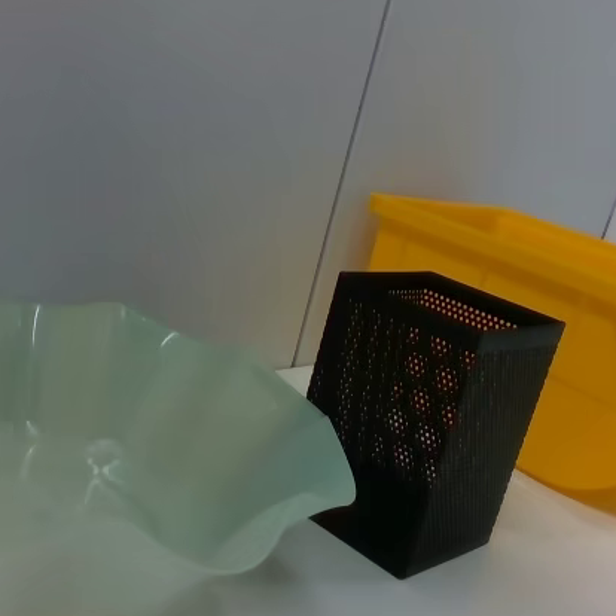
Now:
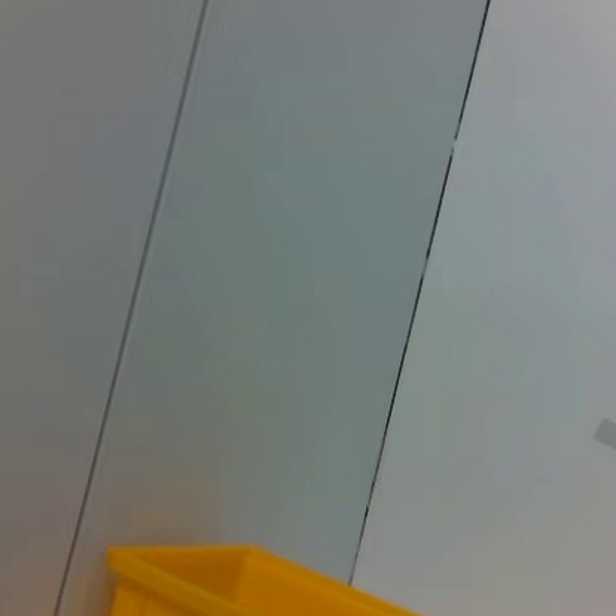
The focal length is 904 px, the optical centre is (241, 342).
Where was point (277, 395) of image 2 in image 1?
[541, 52]
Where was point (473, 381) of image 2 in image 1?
out of view
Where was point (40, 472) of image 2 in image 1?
[313, 111]
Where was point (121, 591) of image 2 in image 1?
[382, 235]
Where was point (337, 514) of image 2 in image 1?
[588, 191]
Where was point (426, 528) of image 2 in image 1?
out of view
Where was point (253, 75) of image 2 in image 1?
out of view
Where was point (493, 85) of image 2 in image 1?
out of view
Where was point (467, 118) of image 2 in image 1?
out of view
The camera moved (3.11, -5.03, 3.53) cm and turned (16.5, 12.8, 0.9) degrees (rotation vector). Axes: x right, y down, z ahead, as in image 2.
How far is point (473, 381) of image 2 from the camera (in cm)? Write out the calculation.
Match in image 1: out of view, so can't triangulate
Estimated depth ≈ 83.2 cm
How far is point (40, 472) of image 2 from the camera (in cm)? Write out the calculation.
Match in image 1: (313, 111)
Lens distortion: small
Without the rotation = (313, 111) rotated by (-16.5, -12.8, -0.9) degrees = (108, 377)
Shift in y = 377 - 472 = -95 px
Pixels from centre = 377 - 342 = 35 px
Depth = (focal length * move down - pixels from centre * move ahead) / shift = (904 * (-5.03) - 35 * 3.53) / (-95) = (-4547.12 - 123.55) / (-95) = -4670.67 / (-95) = 49.2 cm
